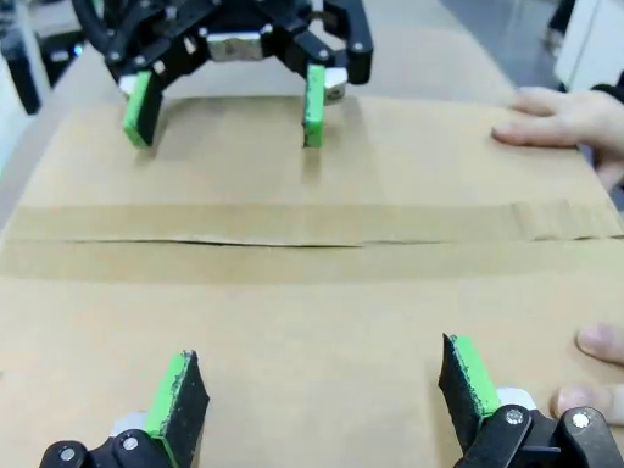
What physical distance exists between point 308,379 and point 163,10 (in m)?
0.22

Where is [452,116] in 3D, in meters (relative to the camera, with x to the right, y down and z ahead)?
(0.096, -0.081, 0.288)

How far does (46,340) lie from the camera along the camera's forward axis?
0.18m

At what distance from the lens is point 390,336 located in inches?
6.56

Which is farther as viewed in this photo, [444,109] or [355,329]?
[444,109]

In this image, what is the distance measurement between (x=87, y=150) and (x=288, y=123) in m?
0.13

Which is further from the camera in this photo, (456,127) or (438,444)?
(456,127)

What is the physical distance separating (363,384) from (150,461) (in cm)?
8.4

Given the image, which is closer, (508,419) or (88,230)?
(508,419)

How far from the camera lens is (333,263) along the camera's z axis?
205 millimetres

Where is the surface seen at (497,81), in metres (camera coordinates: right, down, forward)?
(0.254, -0.211, 0.550)

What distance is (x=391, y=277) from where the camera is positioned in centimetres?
20.0

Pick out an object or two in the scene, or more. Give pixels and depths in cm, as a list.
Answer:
- box (279, 302): 18.8 cm

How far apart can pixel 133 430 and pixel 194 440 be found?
30mm

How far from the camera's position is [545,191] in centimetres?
24.3

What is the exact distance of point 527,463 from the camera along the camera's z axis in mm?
87

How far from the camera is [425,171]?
250 millimetres

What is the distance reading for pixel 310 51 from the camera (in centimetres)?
21.9
